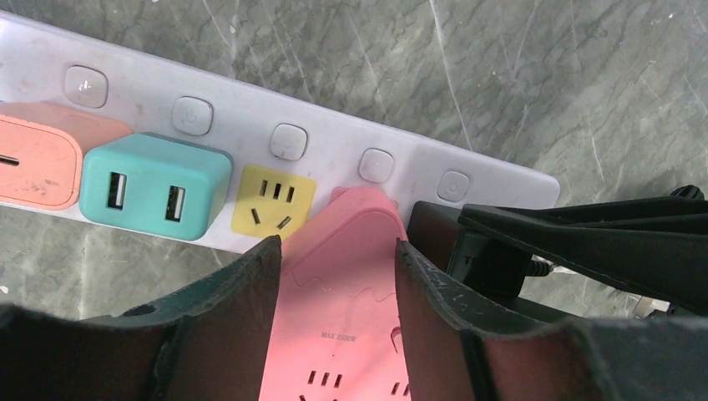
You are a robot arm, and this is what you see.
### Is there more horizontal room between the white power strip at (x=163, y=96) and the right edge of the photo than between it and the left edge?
Yes

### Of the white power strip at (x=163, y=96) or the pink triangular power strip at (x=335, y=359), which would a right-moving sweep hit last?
The pink triangular power strip

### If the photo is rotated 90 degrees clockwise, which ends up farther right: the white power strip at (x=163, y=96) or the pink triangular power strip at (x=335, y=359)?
The white power strip

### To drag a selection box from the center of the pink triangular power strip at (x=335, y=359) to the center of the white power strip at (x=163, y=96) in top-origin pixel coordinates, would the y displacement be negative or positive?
Negative

